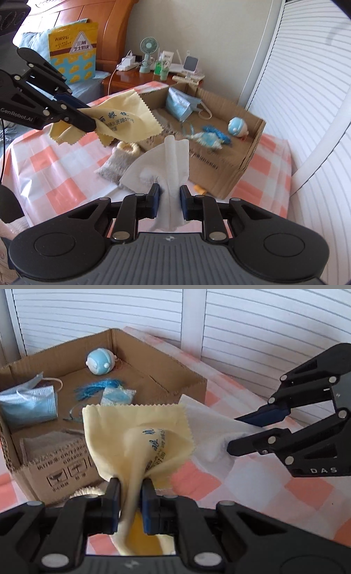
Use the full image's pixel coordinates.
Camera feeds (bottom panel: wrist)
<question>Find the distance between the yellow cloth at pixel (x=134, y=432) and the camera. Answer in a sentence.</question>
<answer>The yellow cloth at pixel (x=134, y=432) sits 17.1 centimetres from the camera.</answer>
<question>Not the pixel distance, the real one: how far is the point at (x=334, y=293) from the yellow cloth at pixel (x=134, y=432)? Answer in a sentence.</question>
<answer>The segment joining the point at (x=334, y=293) and the yellow cloth at pixel (x=134, y=432) has a length of 43.9 centimetres.</answer>
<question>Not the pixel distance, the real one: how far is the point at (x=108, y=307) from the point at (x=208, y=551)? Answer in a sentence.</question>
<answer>A straight line from the point at (x=108, y=307) to the point at (x=208, y=551) would be 70.0 centimetres long.</answer>
